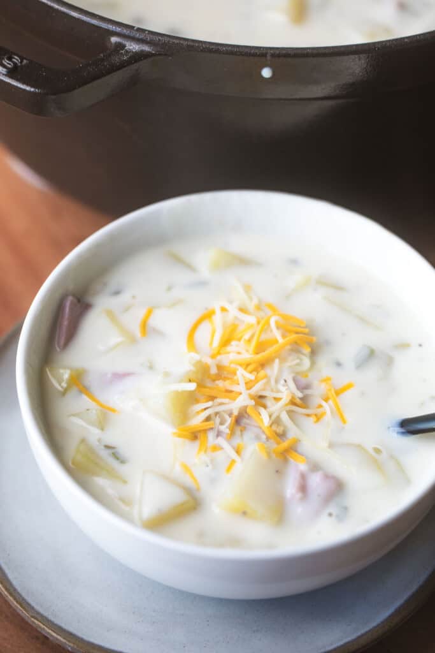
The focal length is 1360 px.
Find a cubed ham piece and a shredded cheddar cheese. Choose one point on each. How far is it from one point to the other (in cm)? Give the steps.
Cubed ham piece: pixel (69, 320), depth ≈ 41.4 cm
Shredded cheddar cheese: pixel (253, 381), depth ≈ 39.0 cm
Difference across the image ≈ 5.8 cm
Depth difference = 41.4 − 39.0 = 2.4 cm
Straight-line distance = √(difference across the image² + depth difference²) = √(5.8² + 2.4²) = 6.3 cm
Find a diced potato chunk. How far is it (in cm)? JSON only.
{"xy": [257, 489], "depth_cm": 36.9}
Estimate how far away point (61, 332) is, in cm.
41.2
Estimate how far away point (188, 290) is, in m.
0.429
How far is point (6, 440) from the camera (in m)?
0.417
